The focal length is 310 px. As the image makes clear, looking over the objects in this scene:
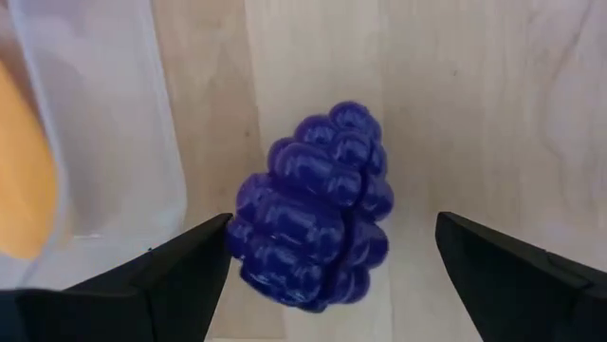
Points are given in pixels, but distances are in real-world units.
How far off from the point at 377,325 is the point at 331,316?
0.021 meters

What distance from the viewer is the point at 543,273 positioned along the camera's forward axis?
0.063m

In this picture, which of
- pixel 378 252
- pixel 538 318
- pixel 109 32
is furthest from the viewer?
pixel 109 32

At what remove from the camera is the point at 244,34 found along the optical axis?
11.7cm

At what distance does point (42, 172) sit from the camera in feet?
0.355

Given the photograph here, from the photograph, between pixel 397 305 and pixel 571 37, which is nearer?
pixel 571 37

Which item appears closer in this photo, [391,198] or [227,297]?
[391,198]

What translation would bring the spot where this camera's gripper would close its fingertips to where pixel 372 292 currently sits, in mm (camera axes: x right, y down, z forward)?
(18, 33, 23)

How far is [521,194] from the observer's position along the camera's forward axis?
116 mm

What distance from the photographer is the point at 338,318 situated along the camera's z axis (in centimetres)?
13.7

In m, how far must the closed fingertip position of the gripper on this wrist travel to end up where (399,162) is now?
0.036

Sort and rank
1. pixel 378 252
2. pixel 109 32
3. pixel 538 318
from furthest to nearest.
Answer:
pixel 109 32
pixel 378 252
pixel 538 318

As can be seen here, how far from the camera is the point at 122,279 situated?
0.060 metres

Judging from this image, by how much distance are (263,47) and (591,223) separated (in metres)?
0.141

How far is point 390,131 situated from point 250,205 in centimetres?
6.1

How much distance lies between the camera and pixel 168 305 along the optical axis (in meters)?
0.065

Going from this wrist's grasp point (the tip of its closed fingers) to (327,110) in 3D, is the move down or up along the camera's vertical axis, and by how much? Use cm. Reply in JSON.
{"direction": "up", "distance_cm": 4.3}

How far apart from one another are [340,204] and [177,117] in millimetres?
81

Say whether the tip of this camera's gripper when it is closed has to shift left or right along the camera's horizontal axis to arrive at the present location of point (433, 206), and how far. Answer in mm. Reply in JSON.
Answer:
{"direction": "right", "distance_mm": 40}

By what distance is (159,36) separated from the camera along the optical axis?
0.398 feet

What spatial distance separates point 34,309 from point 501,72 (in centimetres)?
13.5

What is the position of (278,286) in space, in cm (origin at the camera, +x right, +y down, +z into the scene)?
(-0.8, 3.3, 8.9)

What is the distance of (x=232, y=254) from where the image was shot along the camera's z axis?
0.092m

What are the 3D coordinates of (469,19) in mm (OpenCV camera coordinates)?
(57, -54, 106)

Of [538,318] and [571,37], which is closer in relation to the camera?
[538,318]

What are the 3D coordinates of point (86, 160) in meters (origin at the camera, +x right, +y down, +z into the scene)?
(-0.098, -0.006, 0.137)

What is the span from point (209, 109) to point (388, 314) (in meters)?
0.116
